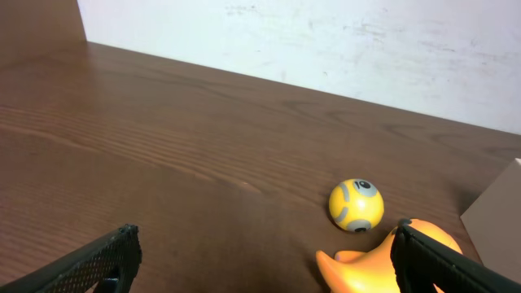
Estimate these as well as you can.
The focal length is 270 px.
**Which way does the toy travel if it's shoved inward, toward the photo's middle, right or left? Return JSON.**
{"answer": "left"}

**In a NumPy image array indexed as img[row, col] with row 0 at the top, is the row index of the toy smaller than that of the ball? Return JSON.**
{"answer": "no"}

